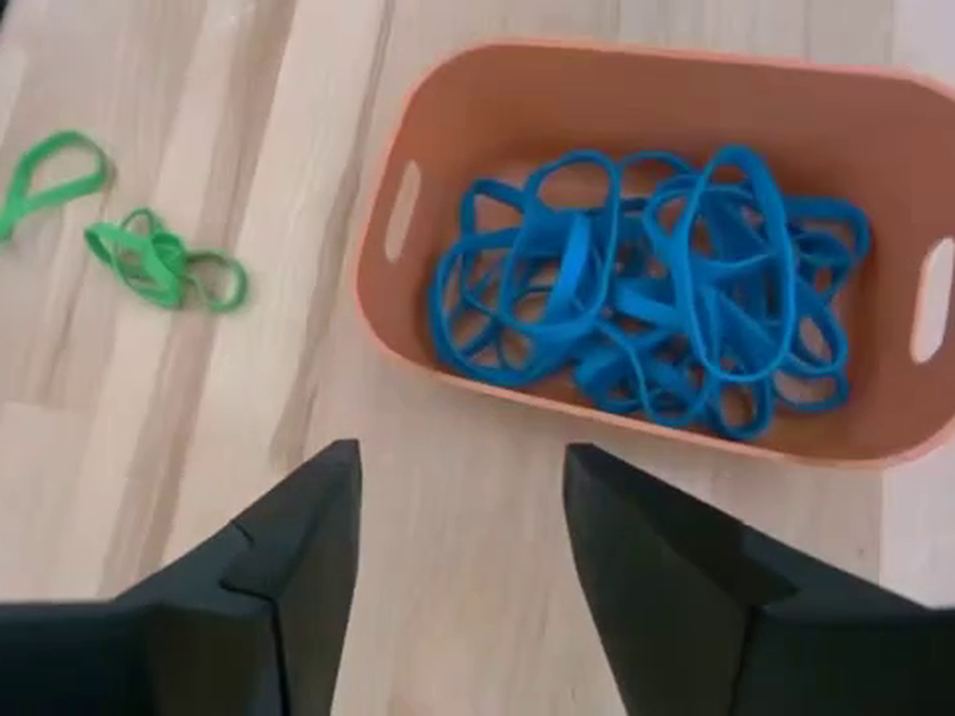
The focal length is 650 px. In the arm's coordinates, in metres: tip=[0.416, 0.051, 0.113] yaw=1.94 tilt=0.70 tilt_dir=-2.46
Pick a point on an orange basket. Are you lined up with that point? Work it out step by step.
Orange basket: at (868, 138)
Where the gripper would land if it went straight down: (520, 514)
Error right in the image ≈ 0.105 m
Error up in the image ≈ 0.098 m
Image right, in the arm's axes = (cos(yaw), sin(yaw)) = (cos(1.94), sin(1.94)) = (-0.361, 0.933)
Image up, in the arm's axes = (-sin(yaw), cos(yaw)) = (-0.933, -0.361)
Move = error right × image right + error up × image up = 0.105 × (-0.361, 0.933) + 0.098 × (-0.933, -0.361) = (-0.129, 0.063) m
New position = tip + move = (0.416, 0.051) + (-0.129, 0.063) = (0.287, 0.114) m
Length of the move = √((-0.129)² + 0.063²) = 0.144 m
Lined up (within 0.02 m)? 0.144 ≥ 0.02, so no
